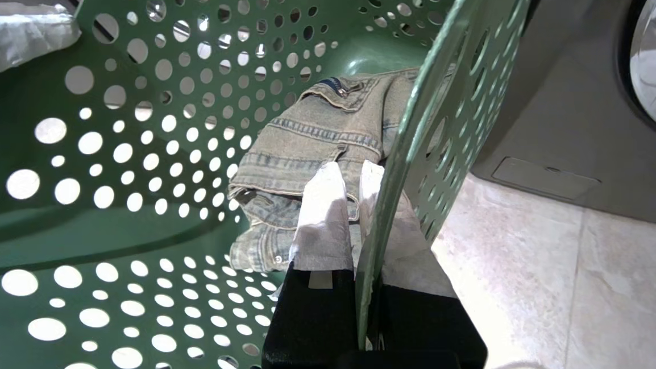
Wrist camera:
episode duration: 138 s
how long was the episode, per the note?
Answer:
138 s
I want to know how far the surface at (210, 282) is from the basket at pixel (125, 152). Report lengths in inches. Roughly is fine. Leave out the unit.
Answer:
5
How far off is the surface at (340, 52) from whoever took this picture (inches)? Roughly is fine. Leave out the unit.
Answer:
17
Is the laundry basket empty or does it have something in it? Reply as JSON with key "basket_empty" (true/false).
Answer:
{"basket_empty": false}
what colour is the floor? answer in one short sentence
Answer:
The floor is a pale pinkish beige.
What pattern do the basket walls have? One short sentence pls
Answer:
The walls are covered in rows of round and oval holes.
